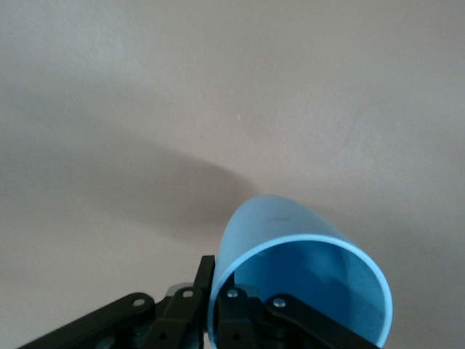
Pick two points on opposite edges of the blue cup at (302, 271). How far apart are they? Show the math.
Physical size: about 7.2 cm
Edge pixels: (214, 272), (381, 271)
Size in the image = sqrt((381 - 214)^2 + (272 - 271)^2) = 167 px
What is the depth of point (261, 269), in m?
0.214
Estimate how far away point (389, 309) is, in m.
0.124
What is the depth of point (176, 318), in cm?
9.8
